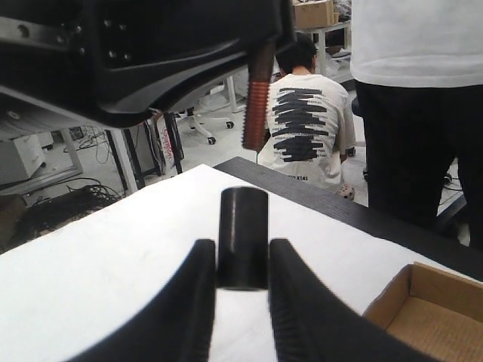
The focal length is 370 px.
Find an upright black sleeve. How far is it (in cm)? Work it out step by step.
Location: (243, 237)
Opposite edges: (242, 186), (242, 290)
Size in pixels = 290 − 186 = 104 px
Physical size ≈ 3.2 cm
Distance = focal length × physical size ÷ size in pixels = 370 × 3.2 ÷ 104 = 11.4 cm
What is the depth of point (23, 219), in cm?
185.9
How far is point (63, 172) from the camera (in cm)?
281.2
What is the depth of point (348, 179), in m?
2.151
